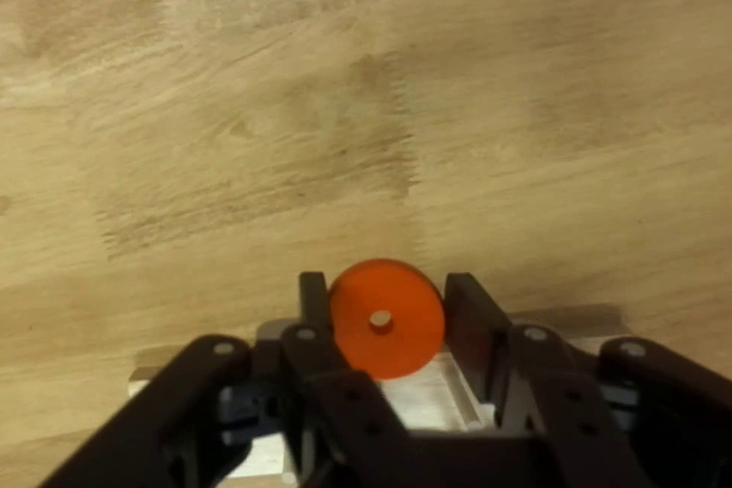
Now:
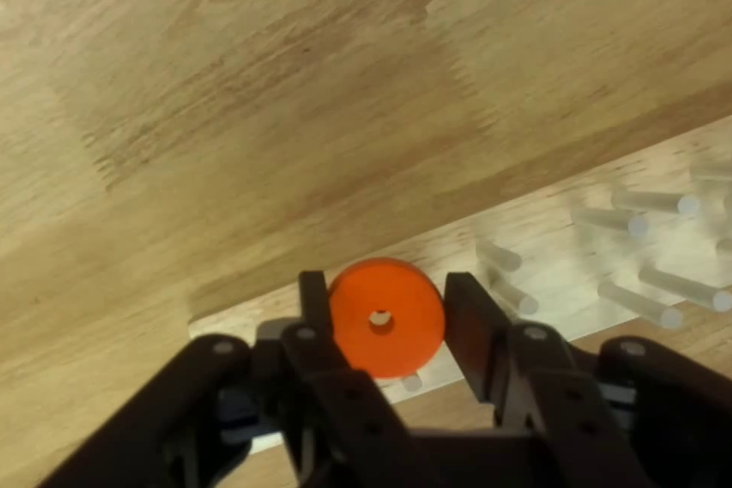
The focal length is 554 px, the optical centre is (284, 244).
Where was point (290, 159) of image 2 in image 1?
[266, 275]
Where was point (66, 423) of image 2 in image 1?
[36, 423]
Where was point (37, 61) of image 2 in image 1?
[69, 139]
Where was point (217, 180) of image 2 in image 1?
[202, 275]
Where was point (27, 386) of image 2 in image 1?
[9, 389]
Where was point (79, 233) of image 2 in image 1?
[77, 286]
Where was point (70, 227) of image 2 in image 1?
[70, 279]
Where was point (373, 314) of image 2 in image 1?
moved
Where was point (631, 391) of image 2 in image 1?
on the gripper
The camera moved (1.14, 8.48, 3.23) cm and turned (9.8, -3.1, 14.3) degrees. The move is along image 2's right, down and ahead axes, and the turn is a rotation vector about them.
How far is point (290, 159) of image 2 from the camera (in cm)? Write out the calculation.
In image 1: (266, 275)
Lens distortion: small
Without the rotation = (266, 275) rotated by (-9.8, 3.1, -14.3) degrees = (316, 371)
Shift in y = 371 - 159 = 212 px
Pixels from centre = 371 - 244 = 127 px
Depth = (focal length × move down - pixels from centre × move ahead) / shift = (554 × 8.48 - 127 × 3.23) / 212 = (4697.92 - 410.21) / 212 = 4287.71 / 212 = 20.2 cm
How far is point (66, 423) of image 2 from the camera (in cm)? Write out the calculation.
In image 1: (36, 423)
Lens distortion: small
Without the rotation = (36, 423) rotated by (-9.8, 3.1, -14.3) degrees = (119, 586)
Shift in y = 586 - 423 = 163 px
Pixels from centre = 586 - 244 = 342 px
Depth = (focal length × move down - pixels from centre × move ahead) / shift = (554 × 8.48 - 342 × 3.23) / 163 = (4697.92 - 1104.66) / 163 = 3593.26 / 163 = 22.0 cm
